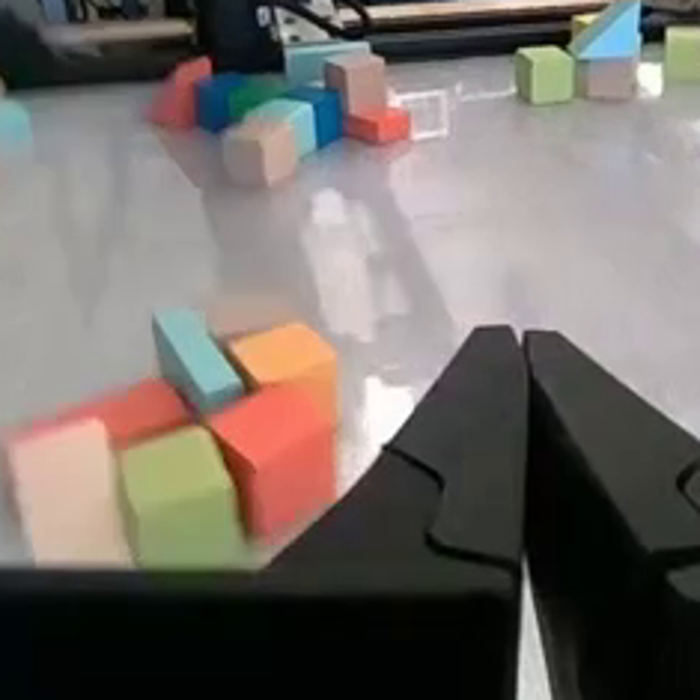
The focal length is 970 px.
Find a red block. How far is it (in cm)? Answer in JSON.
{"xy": [272, 430], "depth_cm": 33.0}
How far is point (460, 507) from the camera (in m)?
0.066
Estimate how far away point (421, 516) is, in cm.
6.4
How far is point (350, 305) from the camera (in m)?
0.471
